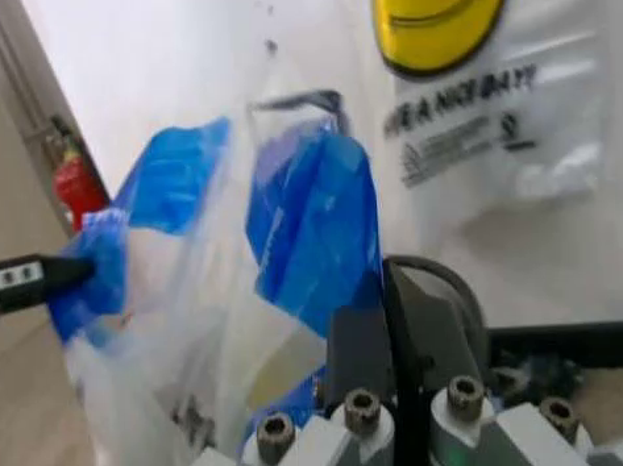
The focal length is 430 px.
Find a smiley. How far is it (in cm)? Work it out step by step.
Position in the image: (436, 15)
Endpoints: (374, 23), (495, 23)
Apparent size = 495 - 374 = 121 px
Actual size ≈ 12.6 cm
Distance = focal length × actual size / apparent size = 430 × 12.6 / 121 = 44.8 cm
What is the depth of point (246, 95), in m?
0.65
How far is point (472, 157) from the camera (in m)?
0.47
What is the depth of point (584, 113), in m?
0.43
